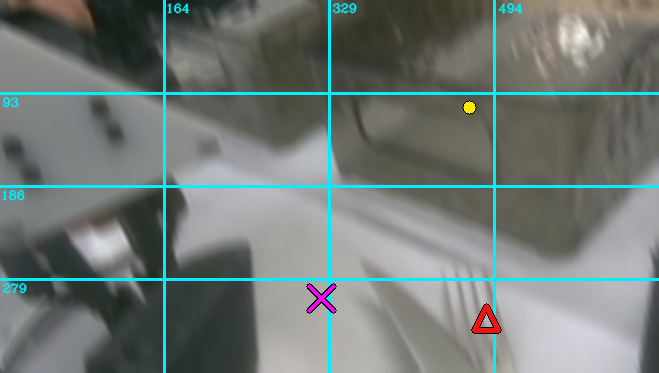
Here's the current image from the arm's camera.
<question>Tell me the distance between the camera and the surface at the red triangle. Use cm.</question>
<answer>24 cm.</answer>
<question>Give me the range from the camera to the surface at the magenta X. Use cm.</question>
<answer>28 cm.</answer>
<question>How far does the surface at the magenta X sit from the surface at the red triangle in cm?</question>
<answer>8 cm.</answer>
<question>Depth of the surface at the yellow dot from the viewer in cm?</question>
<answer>25 cm.</answer>
